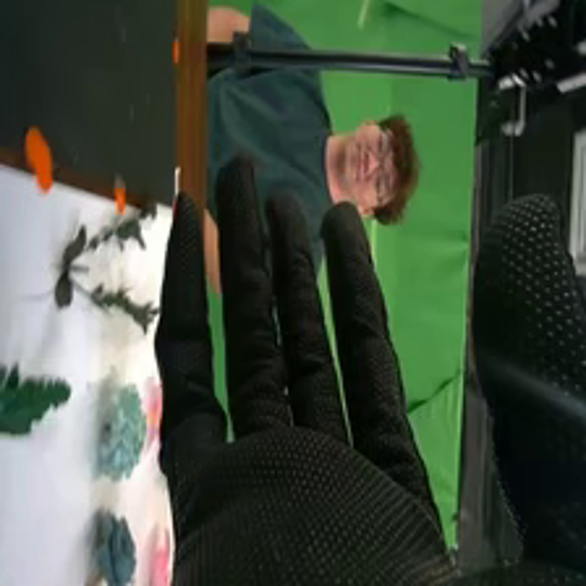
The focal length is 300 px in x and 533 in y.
1. Find the distance between the green leaf at column 27, row 398 and the camera. Give it in inches. A rough figure will do. Answer in JSON.
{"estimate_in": 7}
2. How do the surface at column 393, row 265 and the darker blue flower at column 113, row 548 compare, which is closer to the camera? Answer in JSON.
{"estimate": "darker blue flower at column 113, row 548"}
3. how far away is the pale blue-green flower at column 121, row 430 from the camera in this shot
Give it in inches. A rough figure will do. Answer in JSON.
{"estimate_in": 9}
4. Does the surface at column 24, row 317 fall at a range of less than 10 inches from the camera? Answer in JSON.
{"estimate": true}
5. Between the surface at column 155, row 194 and the surface at column 116, row 469, which is nearer the lens? Answer in JSON.
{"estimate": "surface at column 116, row 469"}
6. distance the darker blue flower at column 113, row 548 and the pale blue-green flower at column 121, row 430
Give it in inches. A rough figure will do. Answer in JSON.
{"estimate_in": 2}
